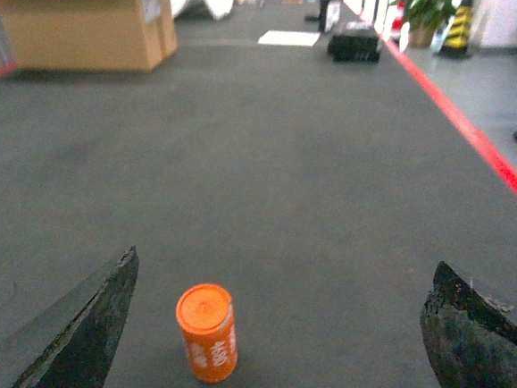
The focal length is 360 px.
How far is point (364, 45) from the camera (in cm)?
106.2
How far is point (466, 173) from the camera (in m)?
0.60
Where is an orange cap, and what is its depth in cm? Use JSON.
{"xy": [206, 333], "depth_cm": 27.6}
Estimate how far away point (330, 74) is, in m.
1.02
